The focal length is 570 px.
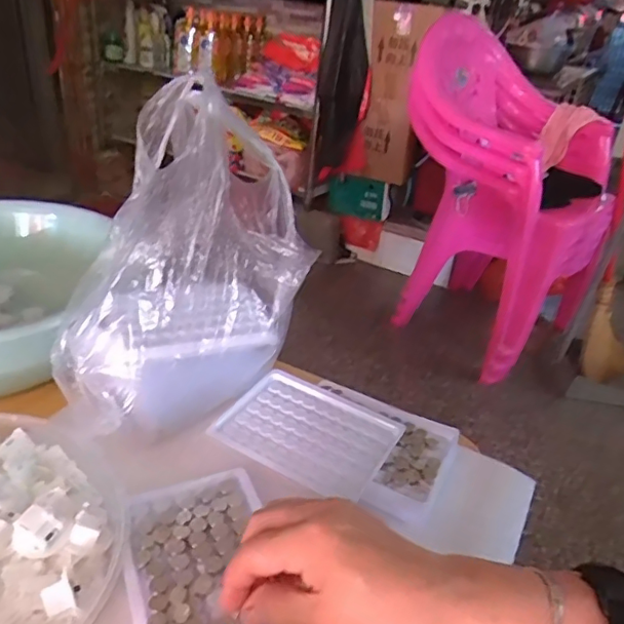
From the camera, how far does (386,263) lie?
261.4 cm

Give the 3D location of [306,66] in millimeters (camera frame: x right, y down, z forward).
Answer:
(-25, -1074, 2510)

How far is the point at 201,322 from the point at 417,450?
19.9cm

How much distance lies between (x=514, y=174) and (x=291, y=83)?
1.058m

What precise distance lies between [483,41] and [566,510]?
1.496 metres

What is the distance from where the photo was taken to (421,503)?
0.416 meters

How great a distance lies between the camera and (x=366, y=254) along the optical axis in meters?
2.618

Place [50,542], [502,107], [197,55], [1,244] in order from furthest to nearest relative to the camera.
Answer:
[197,55]
[502,107]
[1,244]
[50,542]

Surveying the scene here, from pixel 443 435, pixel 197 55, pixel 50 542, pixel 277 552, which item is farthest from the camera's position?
pixel 197 55

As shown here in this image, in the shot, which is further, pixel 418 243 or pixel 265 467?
pixel 418 243

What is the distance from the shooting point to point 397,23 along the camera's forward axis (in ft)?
7.504

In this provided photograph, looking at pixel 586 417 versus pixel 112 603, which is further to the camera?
pixel 586 417

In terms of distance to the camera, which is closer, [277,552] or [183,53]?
[277,552]

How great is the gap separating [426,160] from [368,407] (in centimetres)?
191.4

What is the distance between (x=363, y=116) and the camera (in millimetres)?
2379

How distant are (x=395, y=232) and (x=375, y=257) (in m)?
0.176

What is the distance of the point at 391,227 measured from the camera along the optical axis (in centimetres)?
254.9

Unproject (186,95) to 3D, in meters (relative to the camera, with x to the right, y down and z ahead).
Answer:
(-0.092, -0.159, 0.422)

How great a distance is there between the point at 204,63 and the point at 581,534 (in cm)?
226.5

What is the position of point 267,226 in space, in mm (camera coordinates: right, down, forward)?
(-38, -72, 485)

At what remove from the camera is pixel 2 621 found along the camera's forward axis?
317 millimetres

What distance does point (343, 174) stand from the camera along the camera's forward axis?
2427 millimetres

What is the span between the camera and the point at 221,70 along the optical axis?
2.705 m
